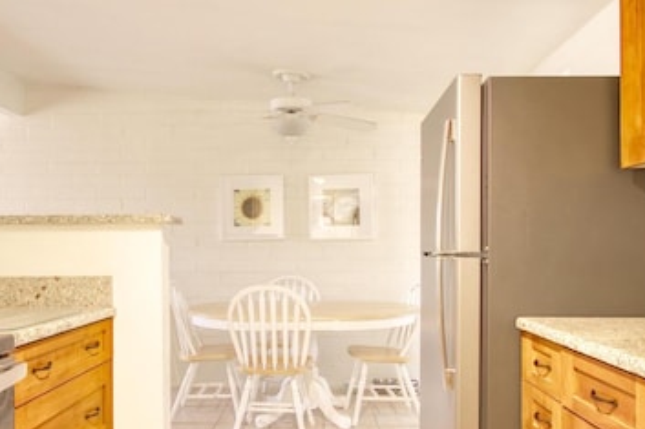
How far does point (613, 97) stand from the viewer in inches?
68.4

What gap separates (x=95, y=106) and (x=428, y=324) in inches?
133

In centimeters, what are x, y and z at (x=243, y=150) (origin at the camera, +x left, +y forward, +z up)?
(63, 439, 50)

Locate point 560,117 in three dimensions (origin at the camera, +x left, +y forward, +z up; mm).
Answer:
(-710, 1722, 287)

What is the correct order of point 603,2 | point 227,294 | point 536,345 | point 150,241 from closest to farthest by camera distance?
point 536,345 → point 150,241 → point 603,2 → point 227,294

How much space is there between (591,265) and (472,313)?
38 cm

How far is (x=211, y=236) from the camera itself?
4328 millimetres

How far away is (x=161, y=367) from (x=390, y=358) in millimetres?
1680

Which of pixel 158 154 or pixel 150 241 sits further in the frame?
pixel 158 154

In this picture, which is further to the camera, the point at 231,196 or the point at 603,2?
the point at 231,196

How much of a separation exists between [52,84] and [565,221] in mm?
3956

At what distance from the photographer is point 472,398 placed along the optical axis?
5.60 feet

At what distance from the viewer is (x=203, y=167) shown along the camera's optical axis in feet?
14.3

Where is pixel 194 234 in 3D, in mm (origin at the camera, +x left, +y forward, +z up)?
(1021, 4321, -166)

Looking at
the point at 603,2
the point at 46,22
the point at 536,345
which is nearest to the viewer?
the point at 536,345

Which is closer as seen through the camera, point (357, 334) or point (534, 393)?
point (534, 393)

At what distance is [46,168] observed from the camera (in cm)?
429

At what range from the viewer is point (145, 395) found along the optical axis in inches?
75.9

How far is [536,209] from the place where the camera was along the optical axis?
170cm

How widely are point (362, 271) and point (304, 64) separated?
169 cm

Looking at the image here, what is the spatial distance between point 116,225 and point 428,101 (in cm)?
287

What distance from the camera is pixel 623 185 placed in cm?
171

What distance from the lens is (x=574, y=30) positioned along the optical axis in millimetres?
2819
